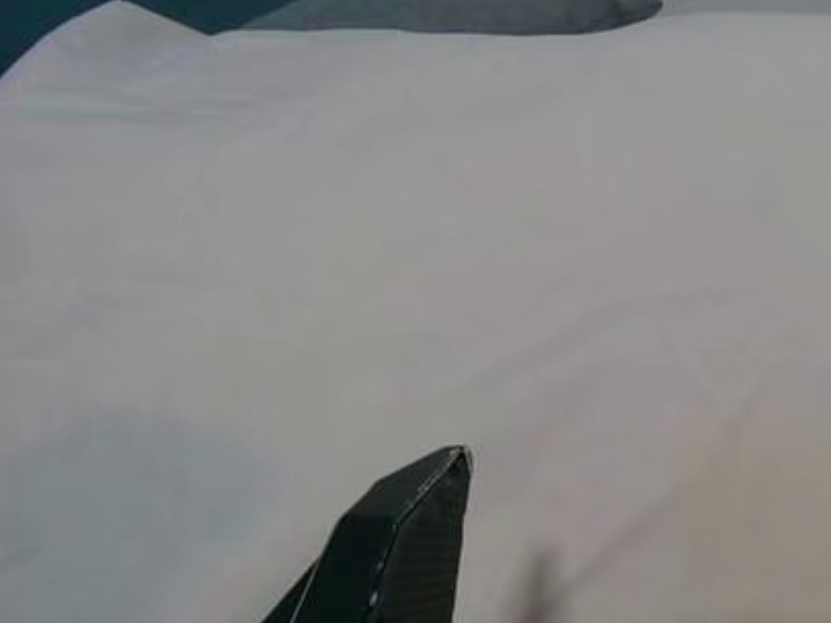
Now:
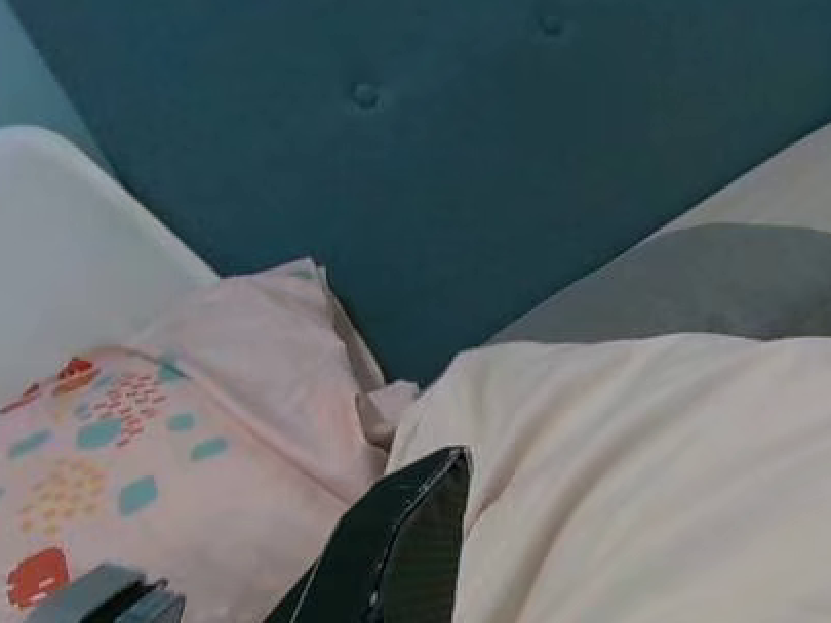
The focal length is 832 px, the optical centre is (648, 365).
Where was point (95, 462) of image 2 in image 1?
out of view
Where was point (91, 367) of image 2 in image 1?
out of view
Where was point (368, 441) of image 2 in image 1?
out of view
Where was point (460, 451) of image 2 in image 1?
on the gripper
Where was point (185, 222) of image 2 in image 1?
out of view
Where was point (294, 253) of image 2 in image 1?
out of view
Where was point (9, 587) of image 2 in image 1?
out of view
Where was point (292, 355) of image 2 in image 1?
out of view
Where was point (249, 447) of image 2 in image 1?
out of view
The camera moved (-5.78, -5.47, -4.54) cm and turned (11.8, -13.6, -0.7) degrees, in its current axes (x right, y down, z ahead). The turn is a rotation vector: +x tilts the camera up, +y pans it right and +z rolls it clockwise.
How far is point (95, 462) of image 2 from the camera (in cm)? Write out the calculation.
Same point in image 1: out of view, so can't triangulate
Depth by eye ≈ 55.4 cm
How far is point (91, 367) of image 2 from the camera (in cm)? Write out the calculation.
Same point in image 1: out of view, so can't triangulate
Depth by eye ≈ 64.0 cm
